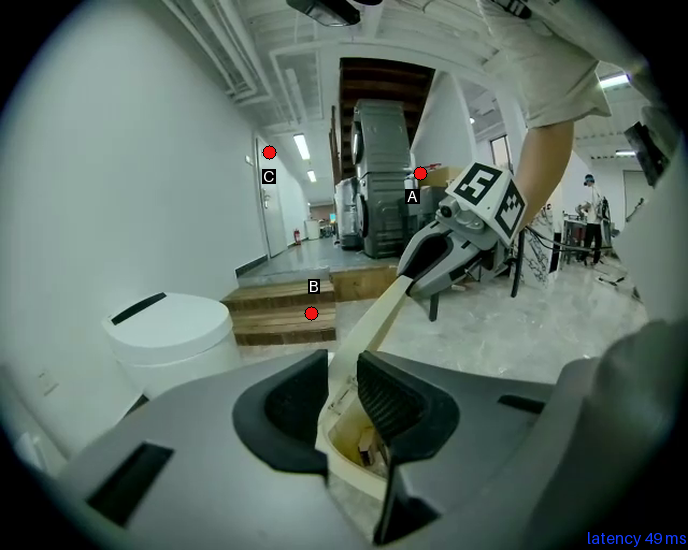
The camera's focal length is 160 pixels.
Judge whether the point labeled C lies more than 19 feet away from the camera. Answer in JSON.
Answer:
{"estimate": false}
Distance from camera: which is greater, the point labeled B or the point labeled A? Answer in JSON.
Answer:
{"estimate": "point labeled A"}
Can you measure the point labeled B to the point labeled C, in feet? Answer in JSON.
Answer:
{"estimate_ft": 11.0}
